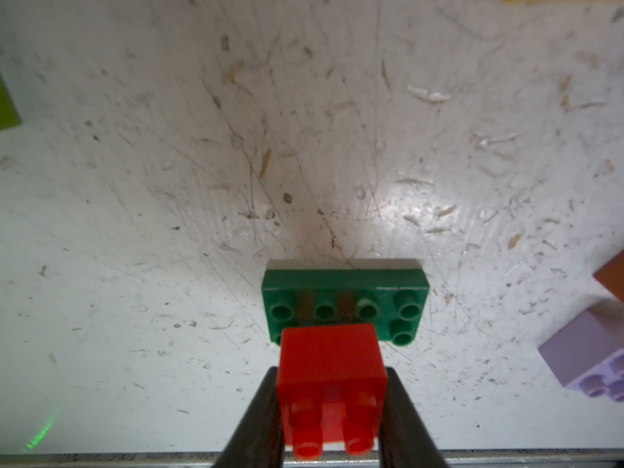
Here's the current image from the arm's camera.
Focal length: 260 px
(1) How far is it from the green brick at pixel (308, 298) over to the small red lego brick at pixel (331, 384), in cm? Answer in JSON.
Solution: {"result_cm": 3.1}
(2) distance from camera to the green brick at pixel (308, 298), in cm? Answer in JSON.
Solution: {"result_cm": 9.8}
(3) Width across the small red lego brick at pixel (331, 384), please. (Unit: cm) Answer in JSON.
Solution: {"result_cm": 3.1}
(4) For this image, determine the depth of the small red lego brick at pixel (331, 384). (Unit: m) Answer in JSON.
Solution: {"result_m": 0.072}
